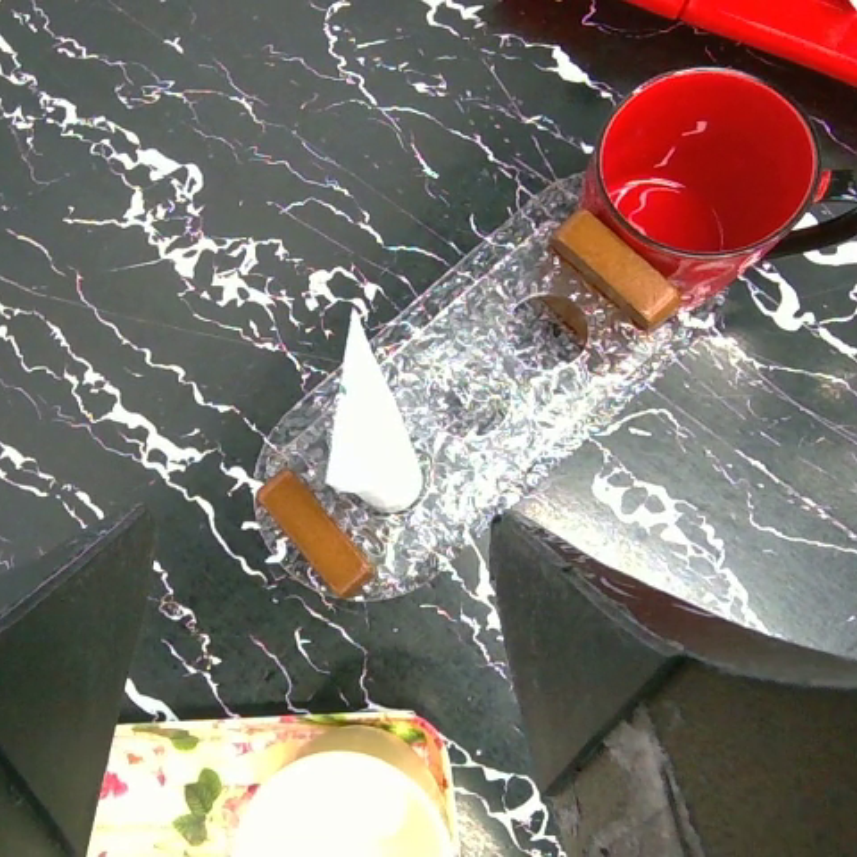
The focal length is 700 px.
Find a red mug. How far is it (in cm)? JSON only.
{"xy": [700, 170], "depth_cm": 34.4}
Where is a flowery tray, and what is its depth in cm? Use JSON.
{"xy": [183, 786], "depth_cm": 35.6}
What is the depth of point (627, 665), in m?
0.083
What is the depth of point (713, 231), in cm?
35.8
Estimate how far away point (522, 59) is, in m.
0.407
